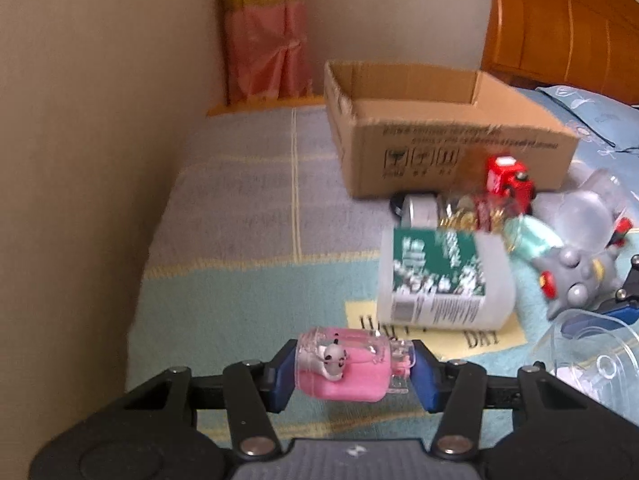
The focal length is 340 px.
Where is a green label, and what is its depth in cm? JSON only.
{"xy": [431, 260], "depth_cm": 19.5}
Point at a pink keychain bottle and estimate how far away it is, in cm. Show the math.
Pixel: (338, 364)
Edge pixels: (351, 401), (357, 329)
Size in the image = √((357 - 351)² + (401 - 329)²) = 72 px
Real size ≈ 3.0 cm
Distance from the camera = focal length · real size / size in the image = 340 · 3.0 / 72 = 14.2 cm
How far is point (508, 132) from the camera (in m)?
0.268
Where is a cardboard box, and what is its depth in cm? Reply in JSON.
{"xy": [408, 126], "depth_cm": 24.9}
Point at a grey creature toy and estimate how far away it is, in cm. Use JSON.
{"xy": [573, 276], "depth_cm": 20.5}
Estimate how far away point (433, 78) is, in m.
0.447
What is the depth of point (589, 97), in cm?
88.4
